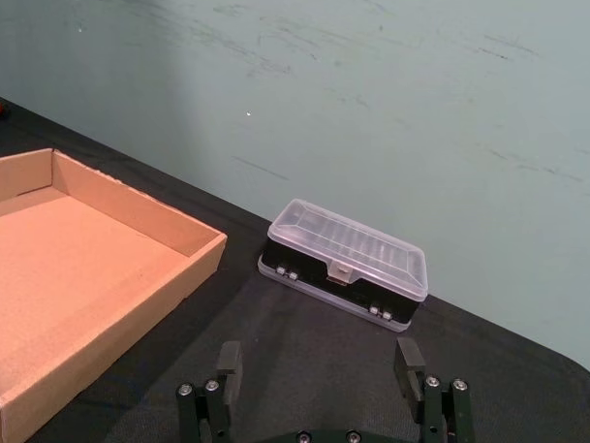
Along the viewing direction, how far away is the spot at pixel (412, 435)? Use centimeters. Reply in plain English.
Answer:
Approximately 27.2 cm.
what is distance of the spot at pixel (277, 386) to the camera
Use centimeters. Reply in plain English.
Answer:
About 27.2 cm.
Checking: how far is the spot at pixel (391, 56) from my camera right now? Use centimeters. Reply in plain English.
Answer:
Maybe 59.6 cm.
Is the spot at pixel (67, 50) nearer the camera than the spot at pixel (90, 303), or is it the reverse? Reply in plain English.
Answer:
Going with the spot at pixel (90, 303).
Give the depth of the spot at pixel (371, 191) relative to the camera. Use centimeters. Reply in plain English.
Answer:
68.4 cm, roughly.
